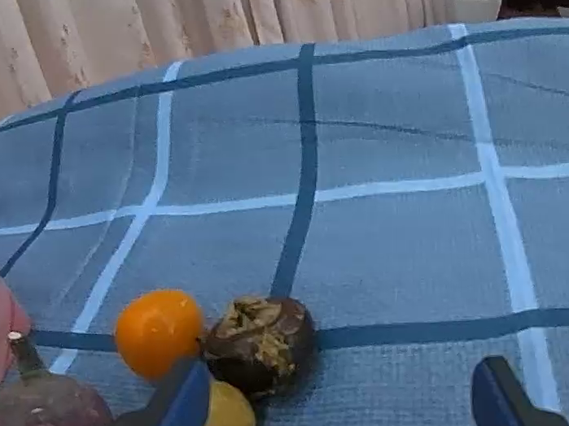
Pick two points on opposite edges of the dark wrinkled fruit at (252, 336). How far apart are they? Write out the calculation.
Real span ≈ 3.7 cm
Opposite edges: (222, 318), (307, 370)
Span in the image = √((307 - 222)² + (370 - 318)²) = 100 px
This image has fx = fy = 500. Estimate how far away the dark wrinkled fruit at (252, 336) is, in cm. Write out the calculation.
Depth = focal length × real span / span in the image = 500 × 3.7 / 100 = 18.5 cm
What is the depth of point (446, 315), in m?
0.193
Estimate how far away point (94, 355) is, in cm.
21.1
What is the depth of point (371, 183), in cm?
27.7
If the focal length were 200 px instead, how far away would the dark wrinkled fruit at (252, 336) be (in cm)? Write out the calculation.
Depth = focal length × real span / span in the image = 200 × 3.7 / 100 = 7.4 cm
